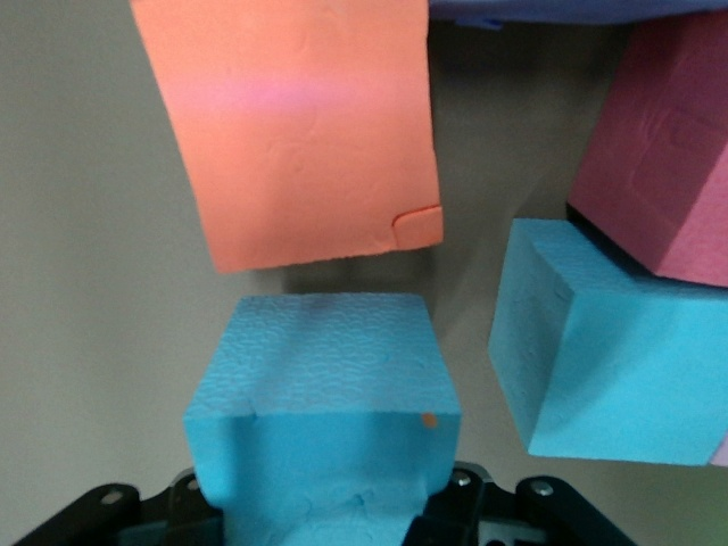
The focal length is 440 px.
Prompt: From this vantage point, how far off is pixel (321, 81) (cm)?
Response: 9.1 cm

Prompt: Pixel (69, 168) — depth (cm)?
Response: 16.4 cm

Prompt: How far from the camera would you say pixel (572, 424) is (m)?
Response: 0.136 m

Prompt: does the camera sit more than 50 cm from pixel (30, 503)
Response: no

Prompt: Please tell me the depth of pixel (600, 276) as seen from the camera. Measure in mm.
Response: 126 mm

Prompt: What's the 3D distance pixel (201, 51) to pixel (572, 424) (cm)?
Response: 14.2 cm

